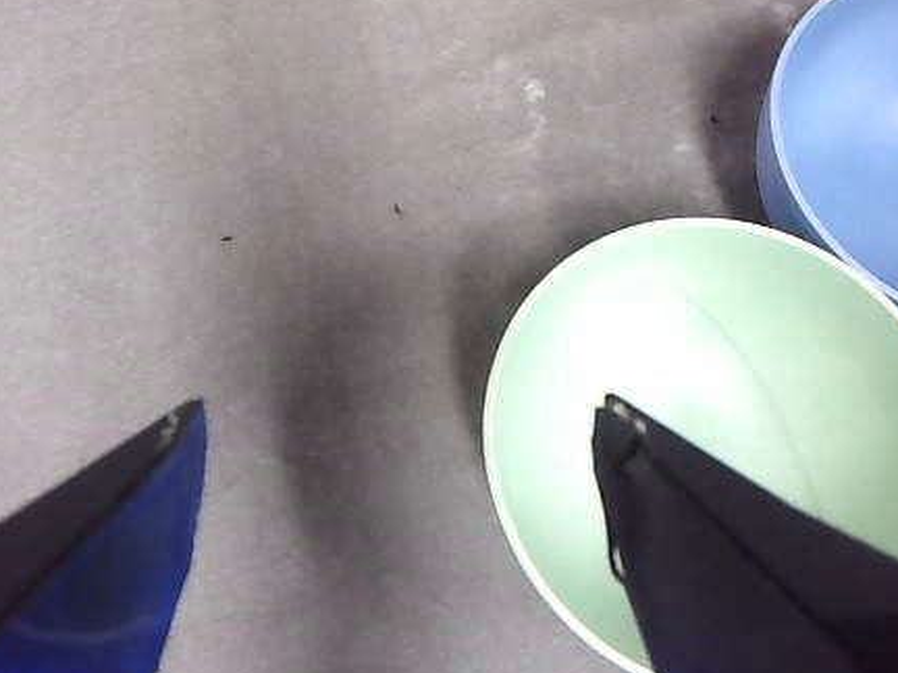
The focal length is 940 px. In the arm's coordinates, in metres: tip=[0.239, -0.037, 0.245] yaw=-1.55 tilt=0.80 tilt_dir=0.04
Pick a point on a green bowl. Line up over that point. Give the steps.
Green bowl: at (730, 329)
Spot straight below the gripper: (420, 590)
Offset right in the picture ≈ 0.118 m
Offset up in the picture ≈ 0.089 m
Picture right, in the arm's axes = (cos(yaw), sin(yaw)) = (cos(-1.55), sin(-1.55)) = (0.021, -1.000)
Picture up, in the arm's axes = (-sin(yaw), cos(yaw)) = (1.000, 0.021)
Move = offset right · picture right + offset up · picture up = 0.118 · (0.021, -1.000) + 0.089 · (1.000, 0.021) = (0.091, -0.116) m
Goal = tip + move = (0.239, -0.037) + (0.091, -0.116) = (0.330, -0.153) m
Length of the move = √(0.091² + (-0.116)²) = 0.147 m
Lined up to begin with (within 0.02 m)? 0.147 ≥ 0.02, so no
